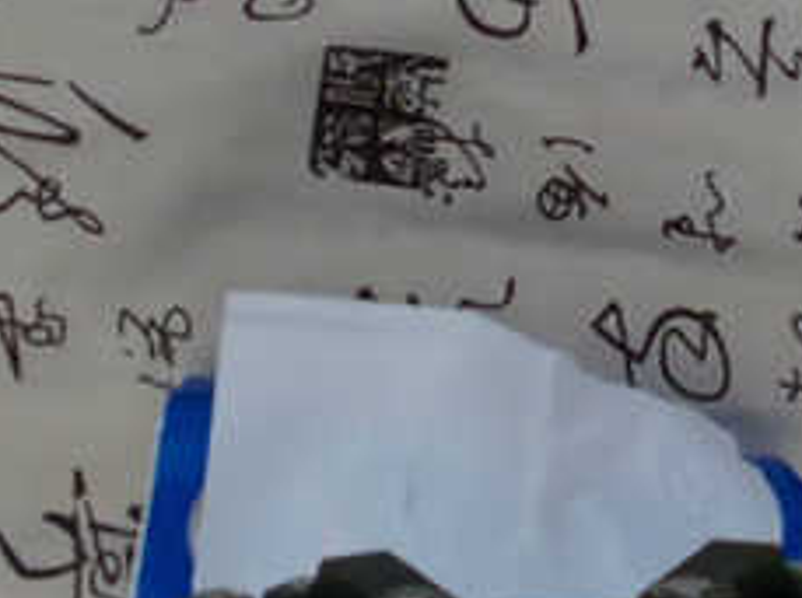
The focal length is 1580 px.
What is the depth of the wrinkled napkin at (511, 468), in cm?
32.3
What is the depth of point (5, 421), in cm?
35.7
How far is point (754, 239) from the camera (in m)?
0.37
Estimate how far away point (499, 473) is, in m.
0.31
